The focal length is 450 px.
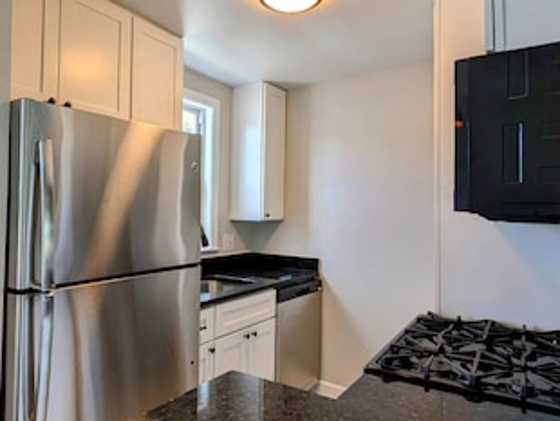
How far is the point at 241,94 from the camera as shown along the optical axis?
3451 millimetres

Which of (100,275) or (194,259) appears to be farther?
(194,259)

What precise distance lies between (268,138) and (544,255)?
209 cm

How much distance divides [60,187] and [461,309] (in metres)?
1.63

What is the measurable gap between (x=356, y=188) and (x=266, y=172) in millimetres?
677

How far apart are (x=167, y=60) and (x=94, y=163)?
1150 millimetres

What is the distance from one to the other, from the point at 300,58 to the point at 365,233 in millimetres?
1306

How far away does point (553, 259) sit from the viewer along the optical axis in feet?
5.77

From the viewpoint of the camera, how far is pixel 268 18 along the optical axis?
229 centimetres

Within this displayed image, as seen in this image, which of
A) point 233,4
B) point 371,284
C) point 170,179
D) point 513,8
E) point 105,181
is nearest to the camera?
point 513,8

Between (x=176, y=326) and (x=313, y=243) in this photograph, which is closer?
(x=176, y=326)

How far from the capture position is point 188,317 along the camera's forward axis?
1886mm

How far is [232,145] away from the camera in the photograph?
11.5 ft

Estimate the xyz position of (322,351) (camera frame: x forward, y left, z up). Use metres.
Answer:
(3.43, -0.30, -1.04)

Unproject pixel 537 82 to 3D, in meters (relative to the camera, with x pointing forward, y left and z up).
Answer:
(1.12, -0.63, 0.32)

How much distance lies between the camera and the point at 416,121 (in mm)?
3054

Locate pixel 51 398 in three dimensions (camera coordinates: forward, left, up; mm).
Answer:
(1373, 703, -570)

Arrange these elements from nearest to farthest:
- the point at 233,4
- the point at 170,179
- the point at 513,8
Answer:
the point at 513,8, the point at 170,179, the point at 233,4

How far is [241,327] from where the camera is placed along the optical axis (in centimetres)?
257

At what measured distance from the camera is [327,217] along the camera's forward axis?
3442 millimetres

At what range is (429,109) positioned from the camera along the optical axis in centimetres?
300

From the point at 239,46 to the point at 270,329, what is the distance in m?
1.75

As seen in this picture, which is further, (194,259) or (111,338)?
(194,259)
